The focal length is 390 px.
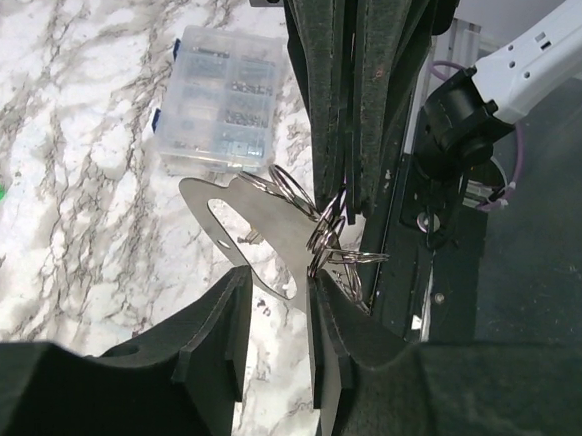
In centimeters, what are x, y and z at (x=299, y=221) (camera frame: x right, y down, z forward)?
(0.3, 0.1, 14.2)

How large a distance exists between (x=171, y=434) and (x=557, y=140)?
69.4 cm

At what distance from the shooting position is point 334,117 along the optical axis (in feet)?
0.354

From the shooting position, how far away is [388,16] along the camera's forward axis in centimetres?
9.7

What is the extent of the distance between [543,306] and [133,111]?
582 mm

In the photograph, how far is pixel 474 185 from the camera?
0.540m

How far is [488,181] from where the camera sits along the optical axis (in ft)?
1.787

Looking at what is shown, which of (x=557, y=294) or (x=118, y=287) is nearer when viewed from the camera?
(x=118, y=287)

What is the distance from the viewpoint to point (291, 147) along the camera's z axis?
52.9cm

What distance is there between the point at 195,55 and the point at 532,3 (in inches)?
20.91

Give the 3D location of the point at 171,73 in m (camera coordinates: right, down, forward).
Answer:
(-0.152, -0.184, 0.504)

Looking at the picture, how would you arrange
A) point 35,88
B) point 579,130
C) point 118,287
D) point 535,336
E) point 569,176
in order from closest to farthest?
point 118,287, point 535,336, point 35,88, point 569,176, point 579,130

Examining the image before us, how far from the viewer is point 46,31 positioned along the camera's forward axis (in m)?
0.563

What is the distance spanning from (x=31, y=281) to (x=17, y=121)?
8.51 inches

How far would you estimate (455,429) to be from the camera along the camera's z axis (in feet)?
0.097

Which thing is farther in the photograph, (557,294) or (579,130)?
(579,130)

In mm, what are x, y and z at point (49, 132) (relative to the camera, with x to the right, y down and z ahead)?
(-305, -108, 497)

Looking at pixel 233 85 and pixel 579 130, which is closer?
pixel 233 85

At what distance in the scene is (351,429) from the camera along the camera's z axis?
0.062 metres

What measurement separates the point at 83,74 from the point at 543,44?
546 millimetres

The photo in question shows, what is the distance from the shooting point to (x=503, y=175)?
552mm

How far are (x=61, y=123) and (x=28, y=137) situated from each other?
0.042 metres

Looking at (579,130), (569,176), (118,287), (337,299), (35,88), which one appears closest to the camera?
(337,299)
